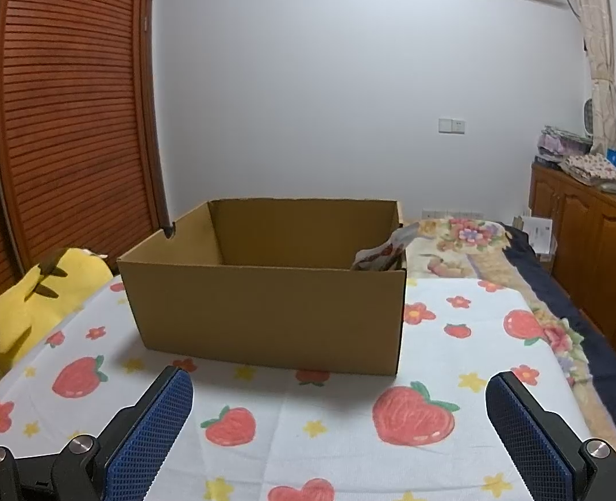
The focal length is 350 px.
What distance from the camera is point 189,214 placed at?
50.4cm

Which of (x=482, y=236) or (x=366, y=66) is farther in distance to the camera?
(x=366, y=66)

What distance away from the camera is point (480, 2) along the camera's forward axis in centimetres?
163.5

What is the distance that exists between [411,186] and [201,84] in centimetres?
156.0

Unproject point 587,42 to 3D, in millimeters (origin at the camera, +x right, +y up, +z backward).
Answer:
(1604, 1279, -1323)

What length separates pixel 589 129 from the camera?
1682 millimetres

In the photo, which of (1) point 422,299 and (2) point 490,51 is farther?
(2) point 490,51

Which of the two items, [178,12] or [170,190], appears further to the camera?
[170,190]

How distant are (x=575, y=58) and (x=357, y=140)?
1686 millimetres

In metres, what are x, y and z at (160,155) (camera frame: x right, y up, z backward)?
(-1.080, 0.693, -2.358)

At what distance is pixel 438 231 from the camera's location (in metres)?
1.408

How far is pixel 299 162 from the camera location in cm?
225.4

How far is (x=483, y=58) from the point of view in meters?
1.788

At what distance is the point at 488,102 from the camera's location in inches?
74.64

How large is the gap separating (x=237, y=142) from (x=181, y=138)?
0.430 m

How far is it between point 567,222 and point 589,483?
2.065 meters

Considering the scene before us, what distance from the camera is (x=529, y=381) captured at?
30.0 centimetres

